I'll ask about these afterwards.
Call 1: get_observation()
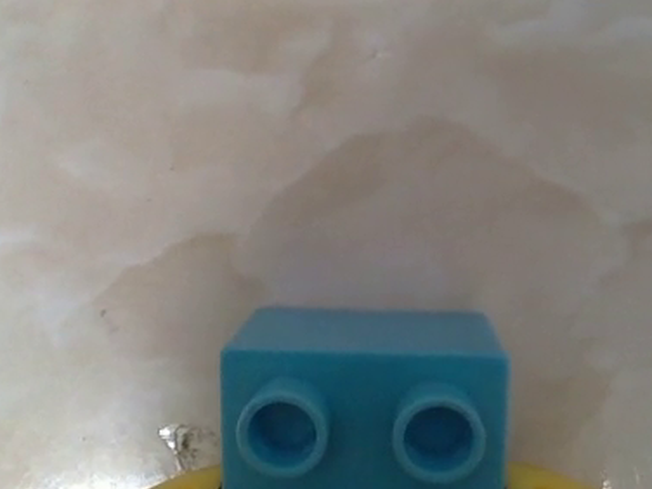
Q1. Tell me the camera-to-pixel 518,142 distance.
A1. 9 cm

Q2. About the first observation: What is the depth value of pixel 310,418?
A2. 7 cm

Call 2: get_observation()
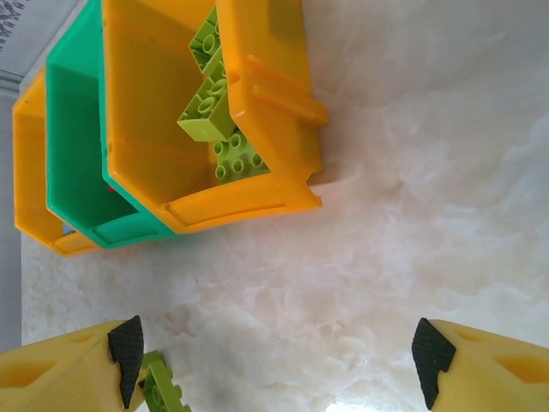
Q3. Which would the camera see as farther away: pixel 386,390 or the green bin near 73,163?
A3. the green bin near 73,163

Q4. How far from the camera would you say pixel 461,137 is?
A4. 16 cm

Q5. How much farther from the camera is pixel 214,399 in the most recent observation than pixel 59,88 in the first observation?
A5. 17 cm

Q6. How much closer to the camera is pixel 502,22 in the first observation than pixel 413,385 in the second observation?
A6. 8 cm

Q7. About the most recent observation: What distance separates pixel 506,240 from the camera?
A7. 14 cm

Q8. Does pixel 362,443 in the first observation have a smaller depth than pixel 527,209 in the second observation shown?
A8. yes

